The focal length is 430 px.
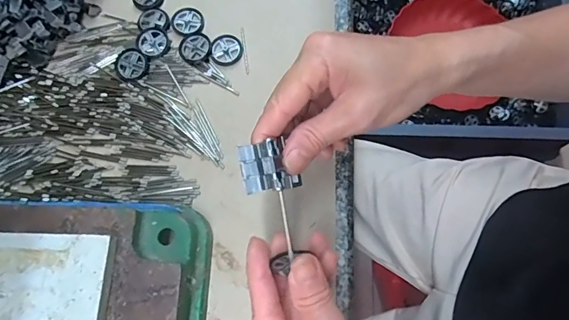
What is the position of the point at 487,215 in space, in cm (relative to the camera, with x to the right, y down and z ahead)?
(21.6, 5.9, 45.3)

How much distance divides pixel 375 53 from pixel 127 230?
19.1cm

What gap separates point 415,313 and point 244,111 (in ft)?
1.150

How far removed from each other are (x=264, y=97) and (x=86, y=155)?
0.491 feet

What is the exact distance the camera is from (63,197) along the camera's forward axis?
0.327m

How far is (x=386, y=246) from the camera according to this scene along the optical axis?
0.533 m

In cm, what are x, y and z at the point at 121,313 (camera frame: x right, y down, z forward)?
(-10.1, 9.5, 26.4)

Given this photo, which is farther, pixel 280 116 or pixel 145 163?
pixel 145 163

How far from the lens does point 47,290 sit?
0.851 feet

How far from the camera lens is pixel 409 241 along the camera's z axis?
516 mm

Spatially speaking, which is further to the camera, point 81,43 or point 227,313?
point 81,43

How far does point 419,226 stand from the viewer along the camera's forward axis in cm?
51.0

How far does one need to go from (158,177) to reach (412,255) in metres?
0.329

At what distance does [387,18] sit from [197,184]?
2.149 feet

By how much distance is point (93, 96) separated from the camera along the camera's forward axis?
0.353 meters

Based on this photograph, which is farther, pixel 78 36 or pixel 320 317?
pixel 78 36

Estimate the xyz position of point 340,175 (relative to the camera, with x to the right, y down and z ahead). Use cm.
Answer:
(4.2, 1.2, 32.4)

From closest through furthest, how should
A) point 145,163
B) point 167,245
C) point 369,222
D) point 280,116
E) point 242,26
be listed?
1. point 280,116
2. point 167,245
3. point 145,163
4. point 242,26
5. point 369,222

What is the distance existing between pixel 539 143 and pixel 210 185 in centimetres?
63.3

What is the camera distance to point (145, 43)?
1.187 ft

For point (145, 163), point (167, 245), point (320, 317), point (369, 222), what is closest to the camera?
point (320, 317)

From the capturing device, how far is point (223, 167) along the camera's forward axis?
33.2 cm

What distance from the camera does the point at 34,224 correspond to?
28.5cm
